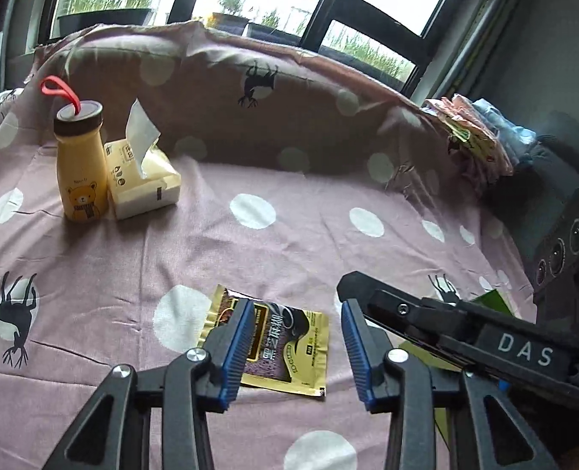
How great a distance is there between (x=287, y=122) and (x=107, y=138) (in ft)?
1.161

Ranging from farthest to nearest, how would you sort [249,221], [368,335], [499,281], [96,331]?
1. [499,281]
2. [249,221]
3. [96,331]
4. [368,335]

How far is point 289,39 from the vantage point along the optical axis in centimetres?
95.0

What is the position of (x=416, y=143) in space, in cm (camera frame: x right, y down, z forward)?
(31.9, -23.4, 58.0)

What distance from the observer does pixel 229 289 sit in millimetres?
271

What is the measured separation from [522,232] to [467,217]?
24.1 centimetres

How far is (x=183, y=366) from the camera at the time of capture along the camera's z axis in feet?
0.223

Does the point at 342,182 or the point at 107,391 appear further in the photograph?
the point at 342,182

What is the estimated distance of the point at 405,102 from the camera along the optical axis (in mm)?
575

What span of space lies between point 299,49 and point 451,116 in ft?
1.703

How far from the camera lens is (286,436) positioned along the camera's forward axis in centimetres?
17.6

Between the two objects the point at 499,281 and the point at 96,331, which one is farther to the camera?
the point at 499,281

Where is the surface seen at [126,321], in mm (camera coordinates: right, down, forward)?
(-156, 80, 203)

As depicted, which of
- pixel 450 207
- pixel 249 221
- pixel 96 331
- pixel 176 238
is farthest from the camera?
pixel 450 207

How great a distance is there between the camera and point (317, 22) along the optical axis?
848 mm

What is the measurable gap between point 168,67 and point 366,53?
1.140 meters

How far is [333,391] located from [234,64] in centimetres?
52.7

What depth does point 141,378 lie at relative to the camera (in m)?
0.065

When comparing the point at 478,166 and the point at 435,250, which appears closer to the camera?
the point at 435,250

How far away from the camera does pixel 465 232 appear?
0.613 meters

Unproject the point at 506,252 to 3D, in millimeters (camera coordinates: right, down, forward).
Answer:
(668, 51, 601)

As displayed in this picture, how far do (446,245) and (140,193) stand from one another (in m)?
0.583

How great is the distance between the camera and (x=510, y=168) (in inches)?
22.64
